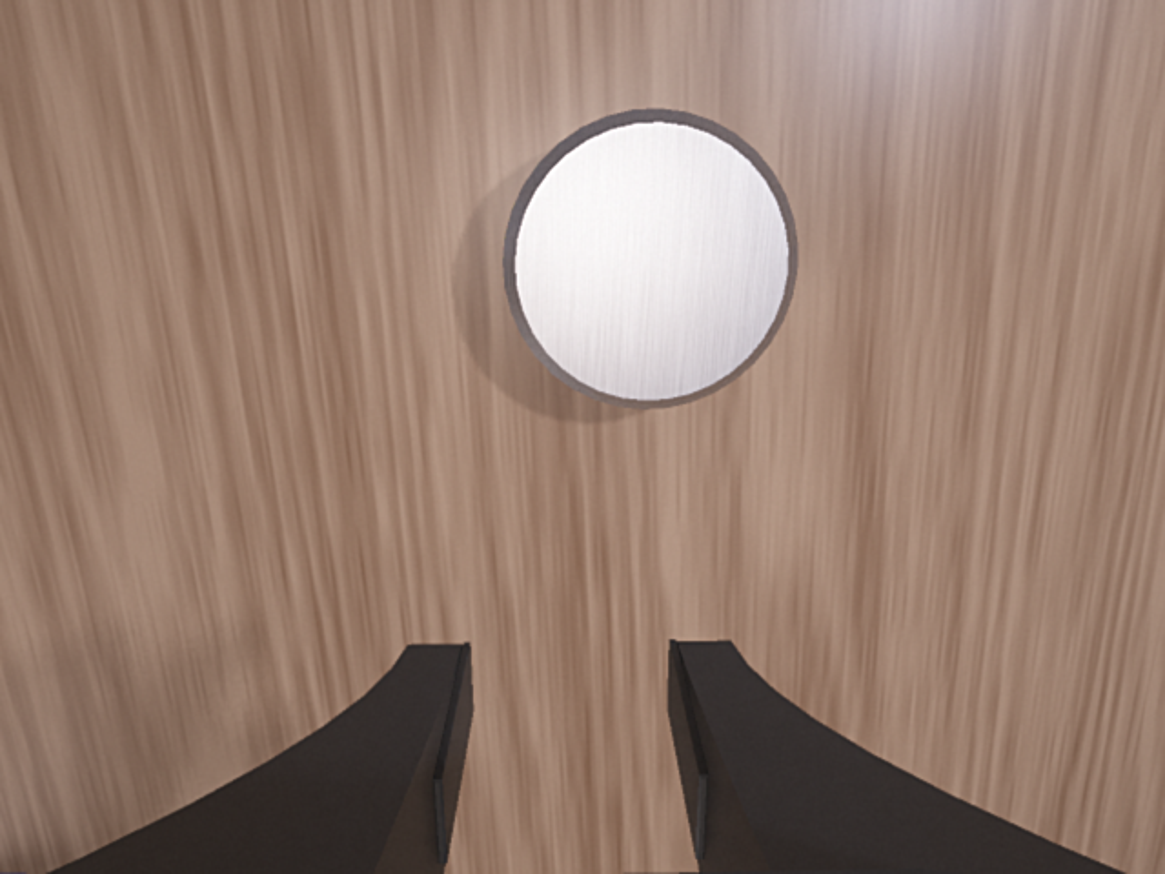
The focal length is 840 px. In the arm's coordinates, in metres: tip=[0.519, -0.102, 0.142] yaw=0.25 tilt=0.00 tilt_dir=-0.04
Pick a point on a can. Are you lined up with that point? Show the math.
Can: pixel (650, 259)
Spot straight below the gripper: (566, 364)
Gap right in the image ≈ 0.023 m
Gap up in the image ≈ 0.038 m
Image right, in the arm's axes = (cos(yaw), sin(yaw)) = (cos(0.25), sin(0.25)) = (0.969, 0.247)
Image up, in the arm's axes = (-sin(yaw), cos(yaw)) = (-0.247, 0.969)
Move = gap right × image right + gap up × image up = 0.023 × (0.969, 0.247) + 0.038 × (-0.247, 0.969) = (0.013, 0.043) m
Goal = tip + move = (0.519, -0.102) + (0.013, 0.043) = (0.532, -0.059) m
Length of the move = √(0.013² + 0.043²) = 0.045 m
Lined up (within 0.02 m)? 0.045 ≥ 0.02, so no
